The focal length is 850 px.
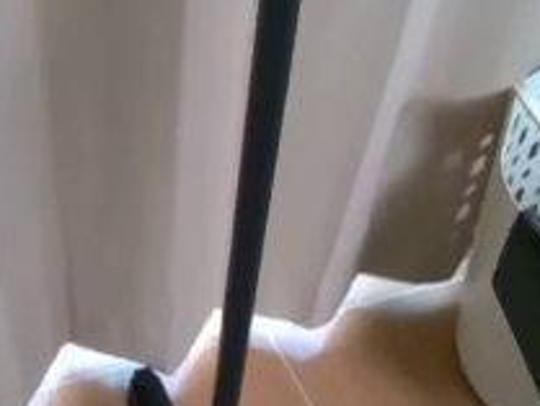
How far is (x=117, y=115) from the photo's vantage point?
0.75 m

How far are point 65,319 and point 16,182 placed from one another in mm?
257

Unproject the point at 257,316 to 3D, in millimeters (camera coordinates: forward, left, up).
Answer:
(1072, 20, -143)

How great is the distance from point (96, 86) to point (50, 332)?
31.7 centimetres

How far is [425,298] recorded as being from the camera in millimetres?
1167

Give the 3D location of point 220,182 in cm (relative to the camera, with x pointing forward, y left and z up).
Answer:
(86.0, 5.3, 2.0)

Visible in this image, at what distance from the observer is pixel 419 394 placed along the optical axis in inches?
41.30

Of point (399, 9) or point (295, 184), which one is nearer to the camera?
point (399, 9)

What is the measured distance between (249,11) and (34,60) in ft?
0.61

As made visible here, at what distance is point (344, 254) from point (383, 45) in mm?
282

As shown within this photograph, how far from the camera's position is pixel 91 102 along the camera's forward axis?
74.6cm

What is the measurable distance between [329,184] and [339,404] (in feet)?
0.92

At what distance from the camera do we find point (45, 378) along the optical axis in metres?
0.98

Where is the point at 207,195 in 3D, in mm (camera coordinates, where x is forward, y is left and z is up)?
(845, 65, 7)

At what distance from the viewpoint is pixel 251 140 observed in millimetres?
528

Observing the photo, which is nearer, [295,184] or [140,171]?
[140,171]

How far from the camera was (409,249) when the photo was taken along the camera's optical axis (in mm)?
1110

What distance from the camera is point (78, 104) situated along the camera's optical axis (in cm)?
75.1

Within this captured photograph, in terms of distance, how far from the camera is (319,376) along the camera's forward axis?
1.05 metres

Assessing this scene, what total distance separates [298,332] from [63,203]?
0.40 metres
